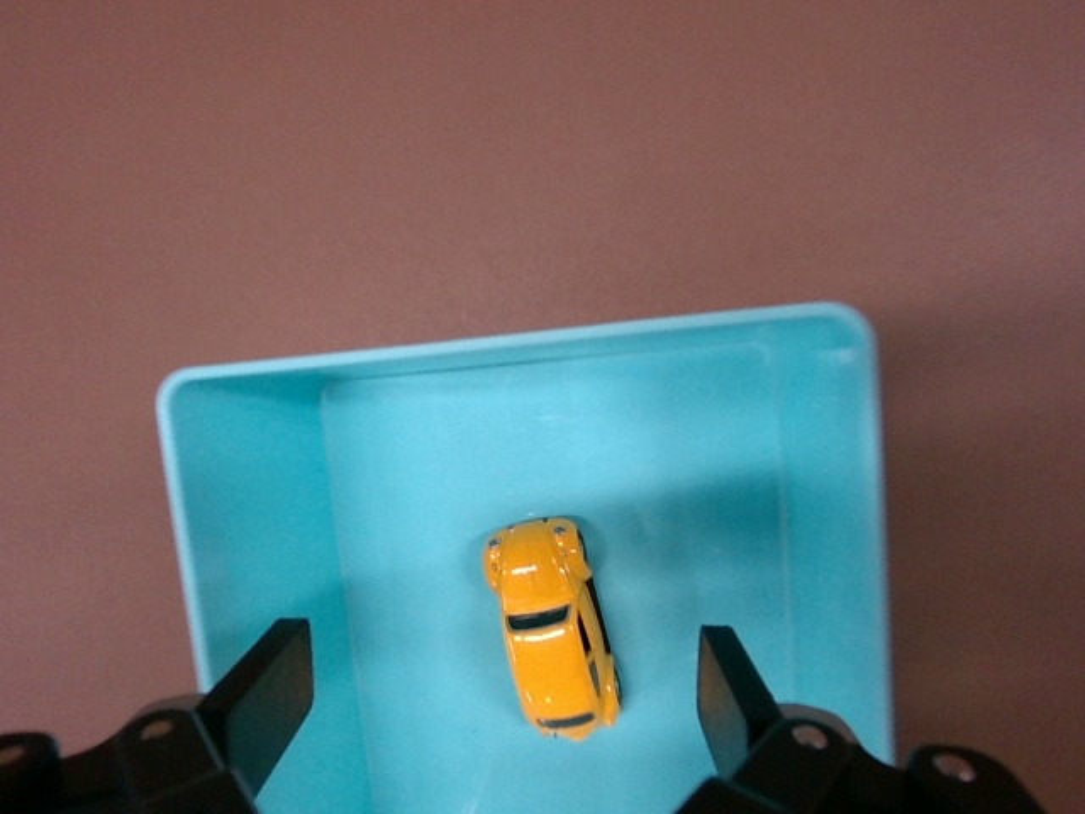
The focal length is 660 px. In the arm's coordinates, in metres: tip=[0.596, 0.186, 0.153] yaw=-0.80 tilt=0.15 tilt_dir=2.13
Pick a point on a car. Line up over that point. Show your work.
Car: at (536, 568)
Spot straight below the gripper: (572, 531)
Gap right in the picture ≈ -0.015 m
Gap up in the picture ≈ -0.014 m
Picture right, in the arm's axes = (cos(yaw), sin(yaw)) = (cos(-0.80), sin(-0.80)) = (0.697, -0.717)
Picture up, in the arm's axes = (-sin(yaw), cos(yaw)) = (0.717, 0.697)
Move = gap right · picture right + gap up · picture up = -0.015 · (0.697, -0.717) + (-0.014) · (0.717, 0.697) = (-0.020, 0.001) m
Goal = tip + move = (0.596, 0.186) + (-0.020, 0.001) = (0.576, 0.187) m
Length of the move = √((-0.020)² + 0.001²) = 0.02002 m
Lined up to begin with (within 0.02 m)? 0.02002 ≥ 0.02, so no
